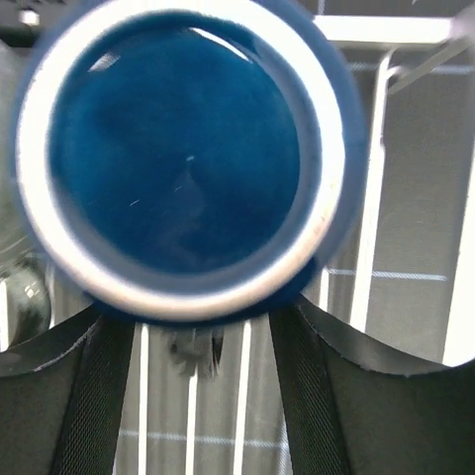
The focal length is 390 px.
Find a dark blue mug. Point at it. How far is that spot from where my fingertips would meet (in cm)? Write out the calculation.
Where the fingertips would meet: at (202, 287), depth ≈ 14.9 cm
Dark blue mug: at (191, 153), depth ≈ 8.7 cm
Forward = object depth - fingertip depth = 8.7 - 14.9 = -6.2 cm
Right of the fingertips ≈ -0.1 cm
Down from the fingertips ≈ -3.7 cm
Distance = sqrt(forward^2 + right^2 + down^2) = sqrt((-6.2)^2 + (-0.1)^2 + (-3.7)^2) = 7.2 cm
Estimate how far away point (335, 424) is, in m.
0.074
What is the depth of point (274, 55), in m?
0.078
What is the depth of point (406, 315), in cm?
21.7
